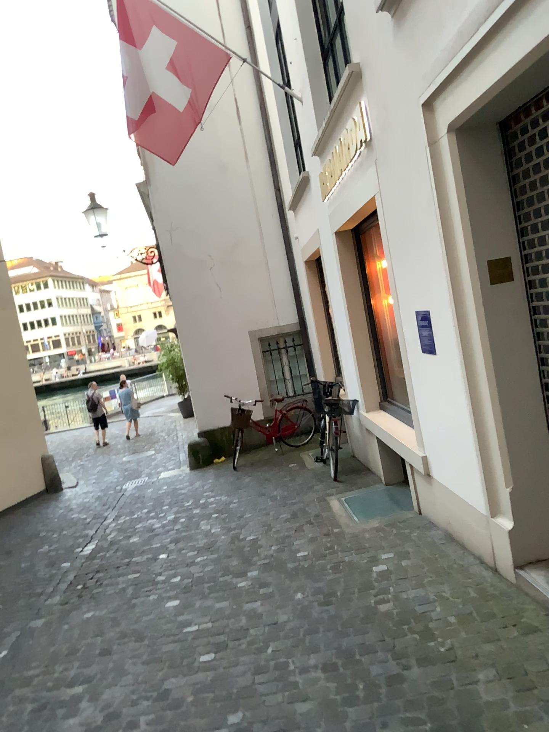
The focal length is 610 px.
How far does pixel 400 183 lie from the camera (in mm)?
3729

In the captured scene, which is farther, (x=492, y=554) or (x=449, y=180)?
(x=492, y=554)

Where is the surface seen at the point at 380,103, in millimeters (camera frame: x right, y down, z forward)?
(681, -1622, 3889)

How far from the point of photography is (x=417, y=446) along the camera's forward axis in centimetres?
456

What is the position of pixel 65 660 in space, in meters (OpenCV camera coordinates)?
(-1.22, 1.78, 3.60)

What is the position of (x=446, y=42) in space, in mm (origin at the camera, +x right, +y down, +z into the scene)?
(754, -1375, 2668)

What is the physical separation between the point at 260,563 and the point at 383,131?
3147 mm

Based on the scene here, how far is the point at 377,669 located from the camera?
2689 millimetres

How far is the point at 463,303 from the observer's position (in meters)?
3.23

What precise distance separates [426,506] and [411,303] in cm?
159

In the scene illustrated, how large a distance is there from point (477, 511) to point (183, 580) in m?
2.25

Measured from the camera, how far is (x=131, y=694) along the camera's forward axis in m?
3.01

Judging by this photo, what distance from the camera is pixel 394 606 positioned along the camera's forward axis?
3.28 meters

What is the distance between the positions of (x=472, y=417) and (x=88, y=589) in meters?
3.31

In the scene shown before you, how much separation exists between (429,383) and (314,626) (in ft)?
5.57

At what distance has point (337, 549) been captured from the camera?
4.46 metres

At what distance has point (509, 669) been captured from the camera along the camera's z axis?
8.12 ft

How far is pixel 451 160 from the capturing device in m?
3.07

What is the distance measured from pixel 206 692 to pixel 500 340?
7.32ft
